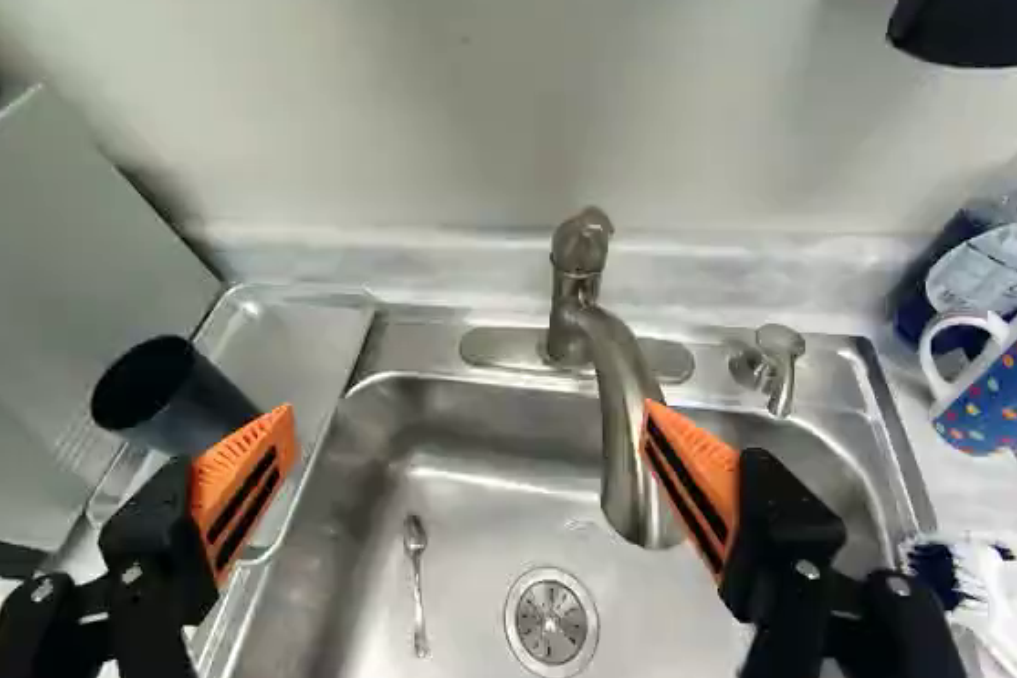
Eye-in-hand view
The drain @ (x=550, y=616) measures 11.4cm across.
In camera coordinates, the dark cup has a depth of 40.1cm.
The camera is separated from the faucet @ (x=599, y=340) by 29.4cm.
